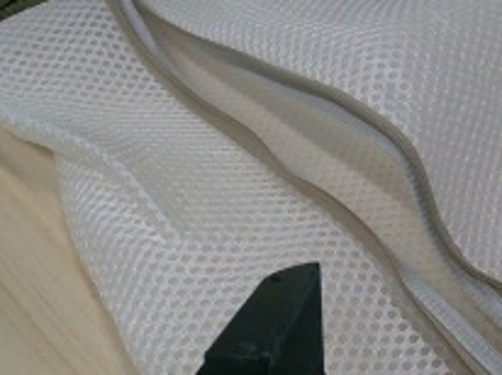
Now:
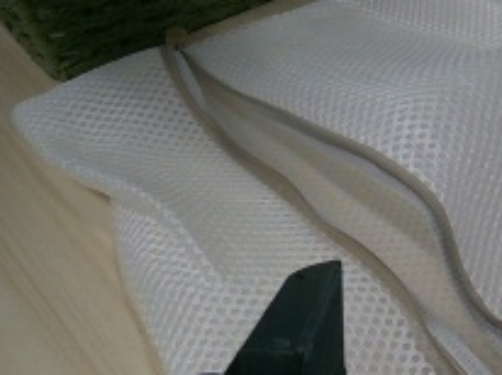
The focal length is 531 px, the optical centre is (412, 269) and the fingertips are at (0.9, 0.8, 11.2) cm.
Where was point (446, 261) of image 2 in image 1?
[422, 210]
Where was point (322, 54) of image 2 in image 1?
out of view
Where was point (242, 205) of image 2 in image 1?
[200, 157]
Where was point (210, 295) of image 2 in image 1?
[167, 254]
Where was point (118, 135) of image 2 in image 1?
[58, 83]
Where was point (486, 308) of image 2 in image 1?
[465, 259]
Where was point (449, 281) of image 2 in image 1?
[425, 232]
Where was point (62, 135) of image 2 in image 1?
out of view
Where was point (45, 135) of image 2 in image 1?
out of view
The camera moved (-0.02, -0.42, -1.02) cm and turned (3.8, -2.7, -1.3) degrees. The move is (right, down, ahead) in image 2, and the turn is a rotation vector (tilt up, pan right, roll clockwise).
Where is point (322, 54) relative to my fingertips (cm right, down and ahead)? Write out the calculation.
Same point in image 1: out of view, so can't triangulate
Estimated depth ~ 24.2 cm
Right of the camera = (x - centre x) * depth / focal length = (322 - 412) * 24.2 / 531 = -4.1 cm
Down from the camera = (y - centre y) * depth / focal length = (54 - 269) * 24.2 / 531 = -9.8 cm
Offset = (right, down, depth) - fingertips = (-4.1, -9.8, 24.2) - (0.9, 0.8, 11.2) = (-5.0, -10.6, 13.0) cm
Between the fingers? no
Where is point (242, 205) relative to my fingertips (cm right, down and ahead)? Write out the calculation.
Same point in image 1: (200, 157)
Lens distortion: small
With the camera's turn undone = (200, 157) rotated by (-3.8, 2.7, 1.3) degrees = (233, 191)
Parallax in y = 191 - 205 = -14 px
Pixels from centre = 191 - 269 = -78 px
Depth = (focal length * move down - pixels from centre * move ahead) / parallax = (531 * (-0.42) - (-78) * (-1.02)) / (-14) = (-223.02 - 79.56) / (-14) = -302.58 / (-14) = 21.6 cm
Right of the camera = (x - centre x) * depth / focal length = (242 - 412) * 21.6 / 531 = -6.9 cm
Down from the camera = (y - centre y) * depth / focal length = (205 - 269) * 21.6 / 531 = -2.6 cm
Offset = (right, down, depth) - fingertips = (-6.9, -2.6, 21.6) - (0.9, 0.8, 11.2) = (-7.8, -3.4, 10.4) cm
Between the fingers? no
